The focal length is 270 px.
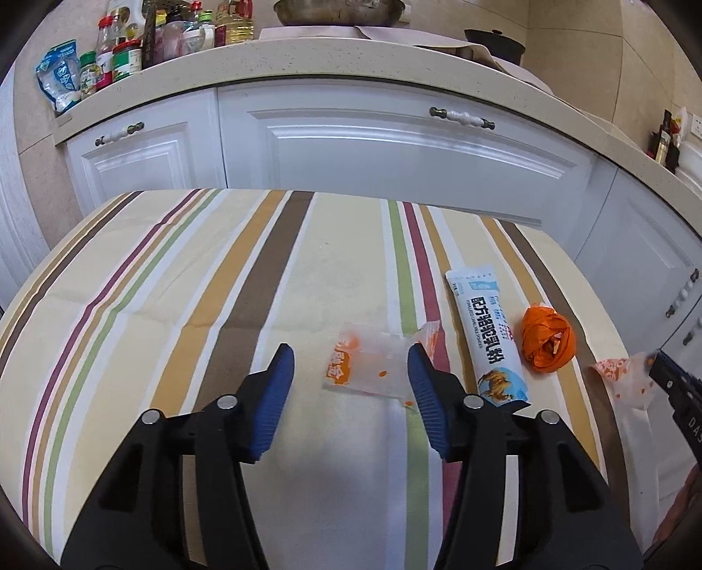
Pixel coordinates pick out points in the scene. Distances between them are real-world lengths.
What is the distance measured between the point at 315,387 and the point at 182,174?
433 mm

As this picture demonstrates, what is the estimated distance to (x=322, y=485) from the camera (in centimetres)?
10.9

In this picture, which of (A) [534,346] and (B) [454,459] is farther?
(A) [534,346]

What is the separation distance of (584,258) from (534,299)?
506 mm

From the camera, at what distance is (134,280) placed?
199 millimetres

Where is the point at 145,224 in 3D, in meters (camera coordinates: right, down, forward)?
(-0.269, -0.076, 0.270)

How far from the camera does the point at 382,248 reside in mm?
258

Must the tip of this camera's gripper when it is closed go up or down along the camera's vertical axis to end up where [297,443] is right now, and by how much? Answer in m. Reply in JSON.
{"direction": "down", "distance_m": 0.051}

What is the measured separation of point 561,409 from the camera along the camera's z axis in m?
0.136

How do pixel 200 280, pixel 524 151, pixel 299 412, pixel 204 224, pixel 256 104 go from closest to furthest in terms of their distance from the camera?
pixel 299 412, pixel 200 280, pixel 204 224, pixel 256 104, pixel 524 151

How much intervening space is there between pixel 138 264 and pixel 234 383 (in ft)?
0.604

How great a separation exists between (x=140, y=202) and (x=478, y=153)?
57.6 cm

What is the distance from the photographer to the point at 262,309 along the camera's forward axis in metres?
0.192

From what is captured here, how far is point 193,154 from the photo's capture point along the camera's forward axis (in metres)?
0.359

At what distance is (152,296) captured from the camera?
0.188 meters

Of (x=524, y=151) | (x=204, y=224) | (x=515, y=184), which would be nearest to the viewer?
(x=204, y=224)

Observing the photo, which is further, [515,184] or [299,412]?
[515,184]

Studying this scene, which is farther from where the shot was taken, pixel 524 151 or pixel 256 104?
pixel 524 151

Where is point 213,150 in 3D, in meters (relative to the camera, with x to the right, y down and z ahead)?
(-0.230, -0.221, 0.366)

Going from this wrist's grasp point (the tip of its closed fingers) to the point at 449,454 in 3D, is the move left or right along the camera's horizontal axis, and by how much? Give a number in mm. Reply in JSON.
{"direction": "right", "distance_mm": 28}

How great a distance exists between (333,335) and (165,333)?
12.8 cm

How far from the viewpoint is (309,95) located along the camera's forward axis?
328 mm

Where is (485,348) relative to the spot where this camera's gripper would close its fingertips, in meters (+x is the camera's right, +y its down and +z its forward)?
(0.084, 0.006, 0.021)

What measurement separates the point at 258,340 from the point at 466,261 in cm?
20.5

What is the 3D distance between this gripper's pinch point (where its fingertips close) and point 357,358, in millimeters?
40

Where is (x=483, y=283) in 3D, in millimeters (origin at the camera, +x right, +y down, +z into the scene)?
(107, 0, 204)

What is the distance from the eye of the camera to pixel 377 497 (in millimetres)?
105
